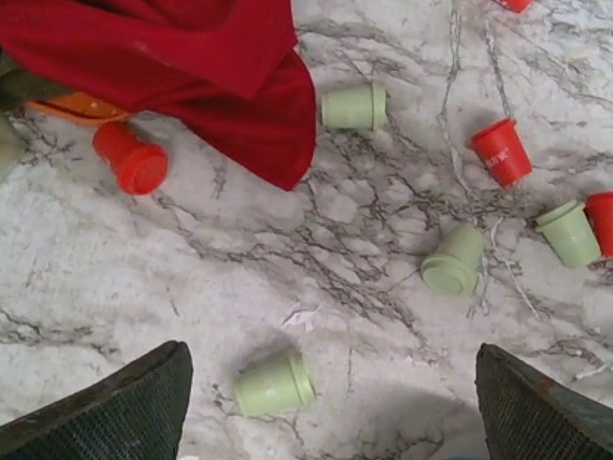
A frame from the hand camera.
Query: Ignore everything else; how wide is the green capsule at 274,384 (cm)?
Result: Approx. 4.4 centimetres
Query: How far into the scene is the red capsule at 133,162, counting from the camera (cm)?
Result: Approx. 34.7 centimetres
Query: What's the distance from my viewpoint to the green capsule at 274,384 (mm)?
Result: Approx. 325 millimetres
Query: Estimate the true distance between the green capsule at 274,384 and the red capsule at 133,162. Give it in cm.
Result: Approx. 15.9 centimetres
